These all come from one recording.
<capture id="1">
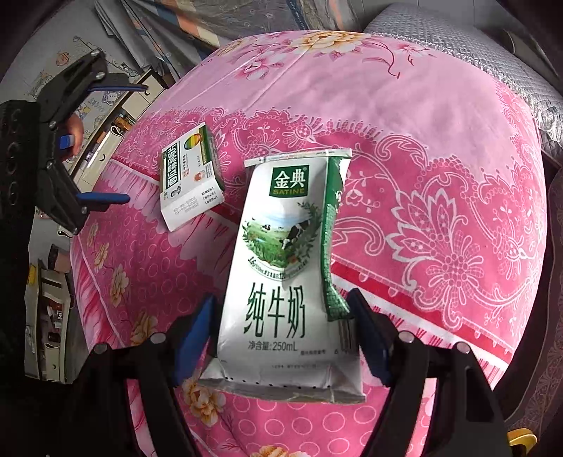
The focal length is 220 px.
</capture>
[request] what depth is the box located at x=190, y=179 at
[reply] 18.3 centimeters
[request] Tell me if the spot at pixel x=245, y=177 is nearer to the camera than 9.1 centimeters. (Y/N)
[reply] N
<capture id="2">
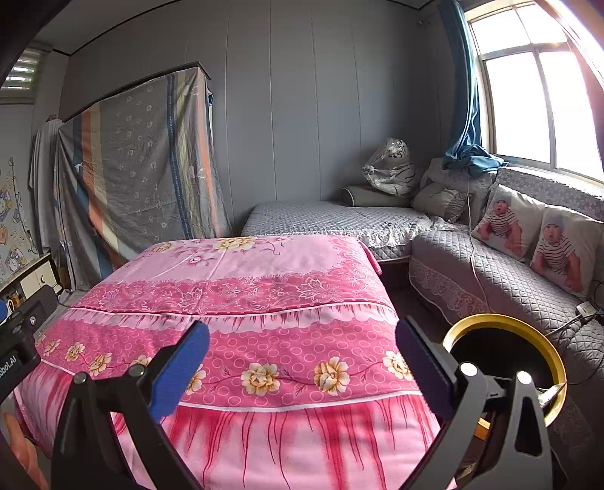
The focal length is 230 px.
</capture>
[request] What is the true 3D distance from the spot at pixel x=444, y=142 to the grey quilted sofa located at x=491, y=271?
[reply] 195.5 centimeters
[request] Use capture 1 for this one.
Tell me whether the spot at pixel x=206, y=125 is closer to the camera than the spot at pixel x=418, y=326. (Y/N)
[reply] N
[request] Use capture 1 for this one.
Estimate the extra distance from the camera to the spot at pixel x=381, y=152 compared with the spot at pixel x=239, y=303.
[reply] 5.0 centimeters
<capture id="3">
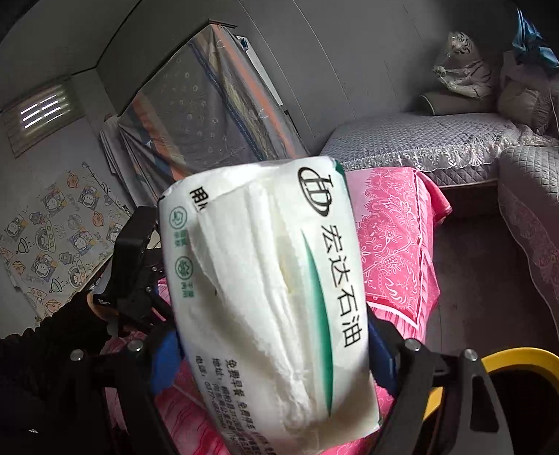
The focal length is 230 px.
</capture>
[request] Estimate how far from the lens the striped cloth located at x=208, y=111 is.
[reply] 145.1 centimeters
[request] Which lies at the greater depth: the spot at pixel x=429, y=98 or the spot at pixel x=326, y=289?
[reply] the spot at pixel x=429, y=98
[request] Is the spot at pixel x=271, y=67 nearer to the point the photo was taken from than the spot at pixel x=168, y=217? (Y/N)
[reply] N
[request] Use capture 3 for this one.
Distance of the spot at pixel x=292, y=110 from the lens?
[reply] 177.0 centimeters
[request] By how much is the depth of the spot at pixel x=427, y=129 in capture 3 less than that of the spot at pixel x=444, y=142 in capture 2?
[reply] 95.3 centimeters
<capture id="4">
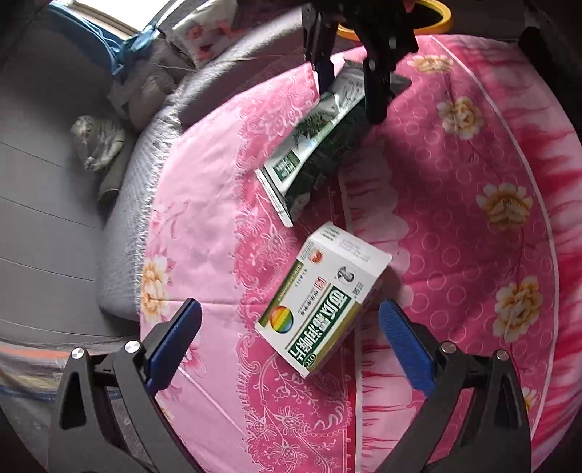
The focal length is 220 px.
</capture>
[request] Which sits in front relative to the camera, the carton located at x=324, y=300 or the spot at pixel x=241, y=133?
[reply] the carton located at x=324, y=300
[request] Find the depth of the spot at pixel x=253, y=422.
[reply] 18.4 centimeters
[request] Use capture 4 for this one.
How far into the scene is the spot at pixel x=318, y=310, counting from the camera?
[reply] 16.2 centimeters
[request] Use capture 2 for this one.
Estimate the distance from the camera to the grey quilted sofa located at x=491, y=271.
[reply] 67.6 centimeters
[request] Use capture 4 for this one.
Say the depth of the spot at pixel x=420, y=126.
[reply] 16.4 centimeters
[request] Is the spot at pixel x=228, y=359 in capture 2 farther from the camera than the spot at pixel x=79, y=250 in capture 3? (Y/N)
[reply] N
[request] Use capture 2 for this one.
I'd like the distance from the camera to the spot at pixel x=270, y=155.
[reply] 187.3 centimeters
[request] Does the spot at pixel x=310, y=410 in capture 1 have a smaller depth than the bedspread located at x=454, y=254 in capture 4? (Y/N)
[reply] Y
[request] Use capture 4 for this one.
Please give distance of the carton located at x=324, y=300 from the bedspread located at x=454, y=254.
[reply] 10.7 centimeters
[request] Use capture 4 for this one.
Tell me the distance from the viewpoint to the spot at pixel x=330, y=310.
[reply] 15.7 centimeters
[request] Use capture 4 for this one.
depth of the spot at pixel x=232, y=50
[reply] 79.5 centimeters
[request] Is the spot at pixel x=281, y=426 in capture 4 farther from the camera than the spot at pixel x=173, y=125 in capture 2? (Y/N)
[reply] N
